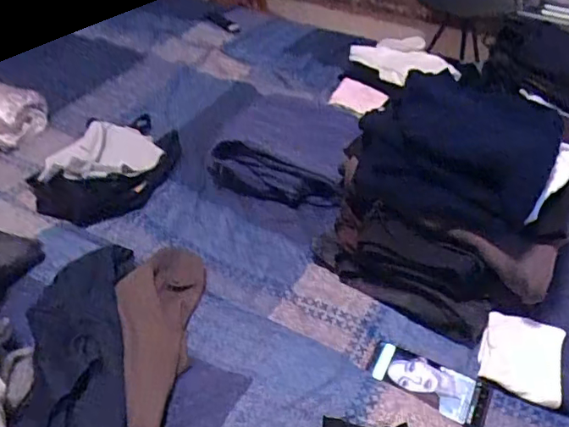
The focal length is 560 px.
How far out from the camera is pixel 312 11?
246.2 centimetres

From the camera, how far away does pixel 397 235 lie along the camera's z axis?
2.603ft

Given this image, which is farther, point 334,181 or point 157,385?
point 334,181

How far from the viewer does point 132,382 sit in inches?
26.71

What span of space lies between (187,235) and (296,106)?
0.362 meters

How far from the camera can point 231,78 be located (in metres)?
1.353

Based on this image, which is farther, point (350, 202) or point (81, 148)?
point (81, 148)

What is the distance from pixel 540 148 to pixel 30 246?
0.763 meters

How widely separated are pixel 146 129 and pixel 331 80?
43.5 centimetres

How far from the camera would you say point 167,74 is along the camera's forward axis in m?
1.416

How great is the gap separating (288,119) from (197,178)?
0.208 metres

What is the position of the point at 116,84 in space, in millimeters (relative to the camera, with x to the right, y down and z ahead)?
(-382, -295, 1297)

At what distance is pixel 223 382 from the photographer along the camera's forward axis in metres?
0.696

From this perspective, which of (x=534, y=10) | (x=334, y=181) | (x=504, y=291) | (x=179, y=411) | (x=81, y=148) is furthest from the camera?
(x=534, y=10)

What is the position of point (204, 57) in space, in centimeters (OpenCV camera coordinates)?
(-20.1, -39.4, 142.2)

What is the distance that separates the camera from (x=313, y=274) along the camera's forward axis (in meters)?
0.878

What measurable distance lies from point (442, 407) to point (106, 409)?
0.408m

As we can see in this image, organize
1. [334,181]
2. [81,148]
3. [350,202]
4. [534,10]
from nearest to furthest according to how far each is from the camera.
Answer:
[350,202]
[334,181]
[81,148]
[534,10]

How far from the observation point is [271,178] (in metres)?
0.992

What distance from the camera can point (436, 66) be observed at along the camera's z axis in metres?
1.284

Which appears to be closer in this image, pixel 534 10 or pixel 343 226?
pixel 343 226

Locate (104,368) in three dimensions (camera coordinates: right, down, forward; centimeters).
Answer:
(-21.3, 18.4, 67.5)

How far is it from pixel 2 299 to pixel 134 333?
0.185 meters
